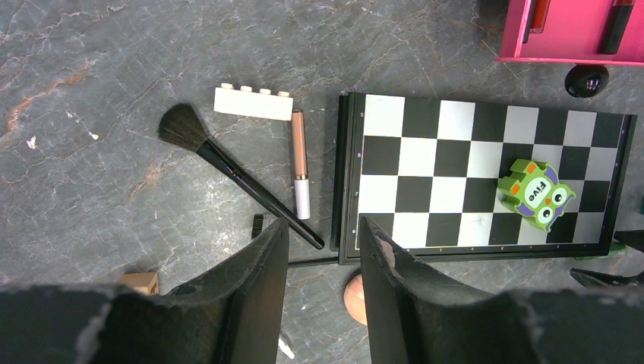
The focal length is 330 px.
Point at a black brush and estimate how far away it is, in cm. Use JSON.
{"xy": [181, 129], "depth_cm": 28.0}
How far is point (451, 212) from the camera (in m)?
0.321
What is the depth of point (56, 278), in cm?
29.6
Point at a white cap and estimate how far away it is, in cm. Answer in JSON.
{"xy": [302, 201], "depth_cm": 31.6}
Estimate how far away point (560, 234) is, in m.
0.353
